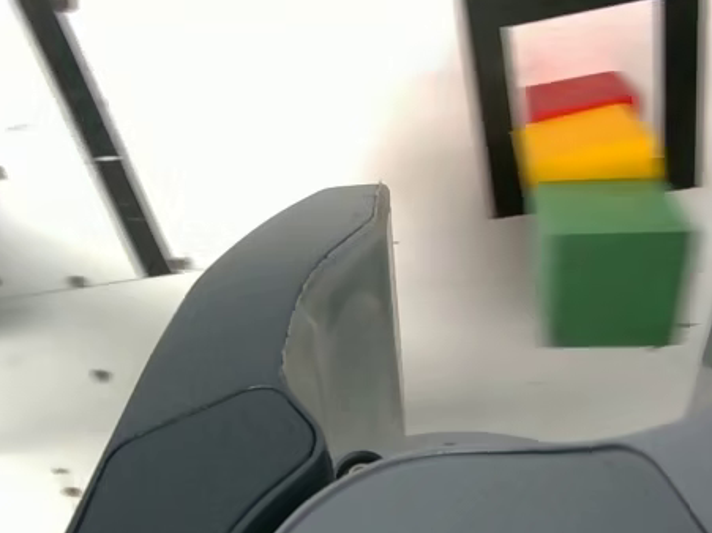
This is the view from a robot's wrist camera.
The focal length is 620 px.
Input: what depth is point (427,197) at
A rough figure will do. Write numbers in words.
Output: thirty centimetres
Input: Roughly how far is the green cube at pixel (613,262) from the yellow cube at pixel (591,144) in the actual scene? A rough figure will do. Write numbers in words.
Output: five centimetres
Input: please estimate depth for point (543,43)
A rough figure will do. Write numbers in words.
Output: twenty-five centimetres
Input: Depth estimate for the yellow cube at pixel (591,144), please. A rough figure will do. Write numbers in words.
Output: twenty centimetres
